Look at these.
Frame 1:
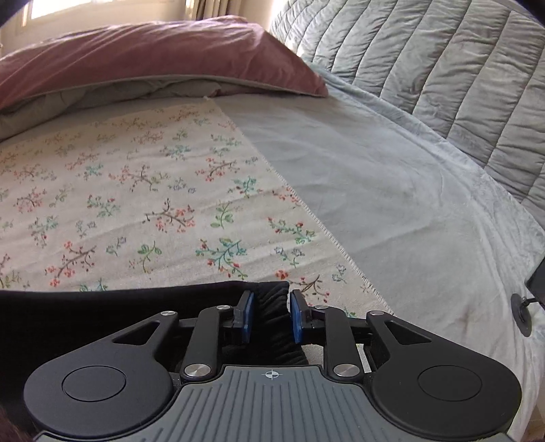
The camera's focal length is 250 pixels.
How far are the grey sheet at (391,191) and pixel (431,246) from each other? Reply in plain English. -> Straight-line distance, the grey sheet at (391,191) to pixel (431,246): 11.6 cm.
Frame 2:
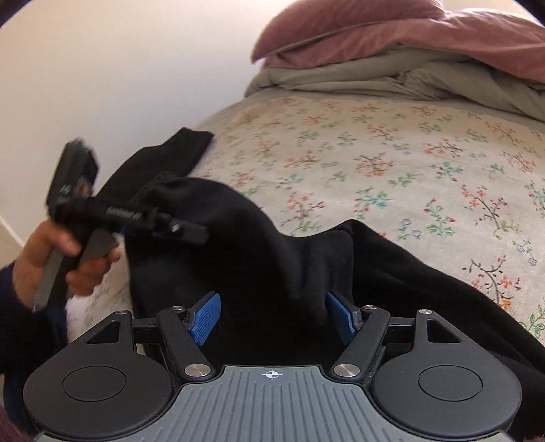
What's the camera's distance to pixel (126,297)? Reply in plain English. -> The camera's distance to pixel (126,297) comes out to 29.7 cm.
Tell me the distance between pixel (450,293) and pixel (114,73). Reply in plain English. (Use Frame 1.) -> From pixel (450,293) to pixel (114,73) it is 68.4 cm.
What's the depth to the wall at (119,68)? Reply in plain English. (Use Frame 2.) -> The range from the camera to the wall at (119,68) is 91.6 cm.
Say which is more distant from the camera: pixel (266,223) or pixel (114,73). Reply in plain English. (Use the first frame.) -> Of pixel (266,223) and pixel (114,73), the camera is farther from pixel (114,73).
